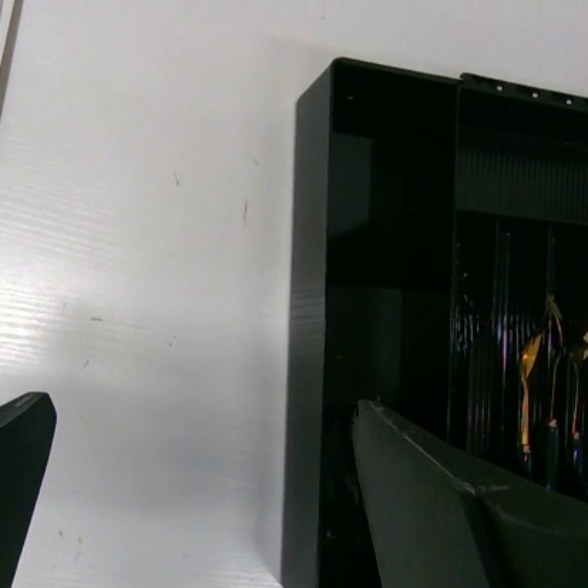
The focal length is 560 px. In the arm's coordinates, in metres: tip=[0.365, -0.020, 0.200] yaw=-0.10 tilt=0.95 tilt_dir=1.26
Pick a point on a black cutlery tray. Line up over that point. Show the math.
Black cutlery tray: at (400, 271)
Spot straight below the gripper: (122, 387)
Offset right in the picture ~ 0.182 m
Offset up in the picture ~ 0.078 m
Picture right, in the arm's axes = (cos(yaw), sin(yaw)) = (cos(-0.10), sin(-0.10)) = (0.995, -0.100)
Picture up, in the arm's axes = (-sin(yaw), cos(yaw)) = (0.100, 0.995)
Move = offset right * picture right + offset up * picture up = 0.182 * (0.995, -0.100) + 0.078 * (0.100, 0.995) = (0.189, 0.059) m
Goal = tip + move = (0.365, -0.020) + (0.189, 0.059) = (0.554, 0.039) m
Length of the move = sqrt(0.189**2 + 0.059**2) = 0.198 m
Lined up to begin with (within 0.02 m)? 0.198 >= 0.02, so no
